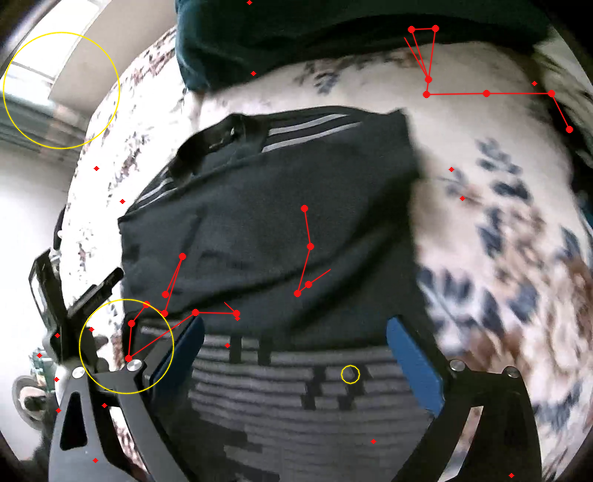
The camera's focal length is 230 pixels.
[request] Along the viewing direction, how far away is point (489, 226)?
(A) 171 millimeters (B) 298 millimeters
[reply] A
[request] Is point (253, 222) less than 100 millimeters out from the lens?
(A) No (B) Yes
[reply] A
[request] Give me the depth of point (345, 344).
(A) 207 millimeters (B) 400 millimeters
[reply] A
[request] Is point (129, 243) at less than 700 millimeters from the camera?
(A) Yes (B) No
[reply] A
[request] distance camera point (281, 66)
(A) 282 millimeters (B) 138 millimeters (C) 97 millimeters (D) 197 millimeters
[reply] A
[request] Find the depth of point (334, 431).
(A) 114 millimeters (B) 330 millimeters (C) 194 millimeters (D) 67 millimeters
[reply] C
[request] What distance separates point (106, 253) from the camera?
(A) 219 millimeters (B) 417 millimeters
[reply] B
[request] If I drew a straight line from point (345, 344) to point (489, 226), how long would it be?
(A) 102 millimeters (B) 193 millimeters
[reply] B
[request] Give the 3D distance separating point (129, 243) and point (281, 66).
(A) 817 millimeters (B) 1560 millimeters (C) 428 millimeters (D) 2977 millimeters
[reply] C
